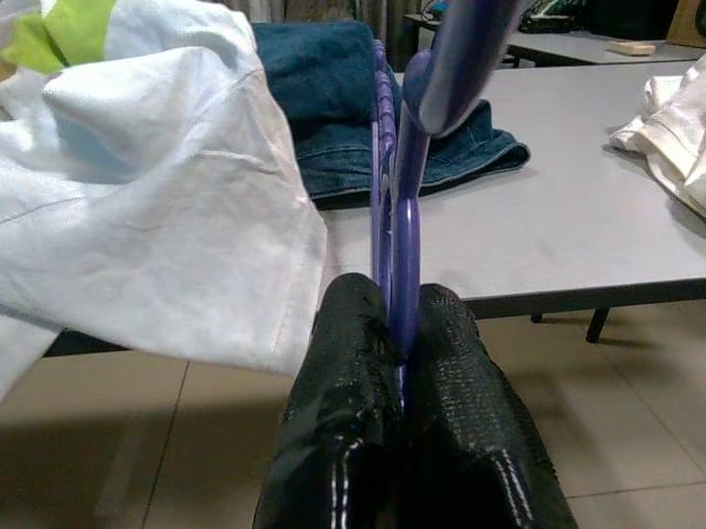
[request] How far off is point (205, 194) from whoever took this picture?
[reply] 20.7 cm.
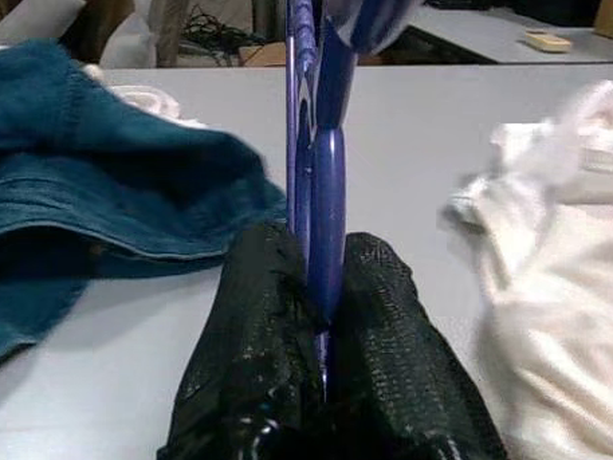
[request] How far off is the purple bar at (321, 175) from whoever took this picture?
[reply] 7.5 cm.
